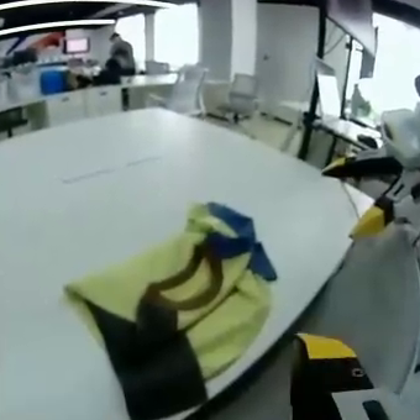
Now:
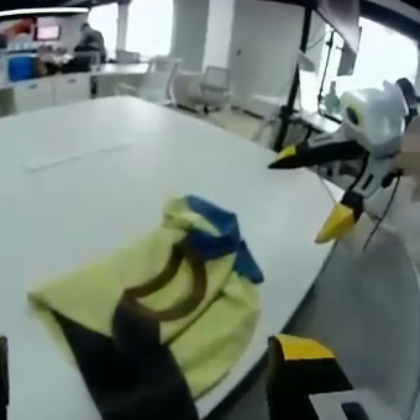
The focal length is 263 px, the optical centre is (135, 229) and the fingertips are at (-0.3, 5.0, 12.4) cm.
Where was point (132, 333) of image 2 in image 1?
[153, 321]
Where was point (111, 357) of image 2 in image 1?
[136, 341]
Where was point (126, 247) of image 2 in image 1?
[153, 247]
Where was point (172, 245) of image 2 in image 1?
[194, 246]
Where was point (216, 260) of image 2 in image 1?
[232, 258]
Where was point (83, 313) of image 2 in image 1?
[112, 302]
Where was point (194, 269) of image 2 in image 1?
[212, 267]
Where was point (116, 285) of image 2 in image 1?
[142, 280]
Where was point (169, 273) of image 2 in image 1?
[190, 270]
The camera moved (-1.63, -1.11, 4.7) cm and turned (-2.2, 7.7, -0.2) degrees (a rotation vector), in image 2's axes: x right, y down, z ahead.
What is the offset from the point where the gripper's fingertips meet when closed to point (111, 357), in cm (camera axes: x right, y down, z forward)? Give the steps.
In image 1: (136, 341)
Lens distortion: too large to triangulate
Depth: about 24.2 cm
Right of the camera: about -2.4 cm
Down from the camera: about 12.9 cm
Offset = (right, down, depth) - fingertips = (-2.4, 12.9, 24.2) - (-0.3, 5.0, 12.4) = (-2.1, 7.9, 11.8) cm
Is that point where the fingertips would close? no
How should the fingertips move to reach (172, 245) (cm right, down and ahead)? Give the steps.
In image 1: (194, 246)
Lens distortion: small
With the camera's turn undone = (194, 246) rotated by (2.2, -7.7, 0.2) degrees = (158, 236)
Disparity in x = 158 - 172 = -14 px
Pixels from centre = 158 - 135 = 23 px
Depth = (focal length * move right - pixels from centre * move ahead) / disparity = (263 * (-1.63) - 23 * 4.7) / (-14) = (-428.69 - 108.1) / (-14) = -536.79 / (-14) = 38.3 cm
Right of the camera = (x - centre x) * depth / focal length = (172 - 135) * 38.3 / 263 = 5.4 cm
Down from the camera = (y - centre y) * depth / focal length = (245 - 229) * 38.3 / 263 = 2.3 cm
Offset = (right, down, depth) - fingertips = (5.4, 2.3, 38.3) - (-0.3, 5.0, 12.4) = (5.7, -2.7, 25.9) cm
Is that point where the fingertips would close? no
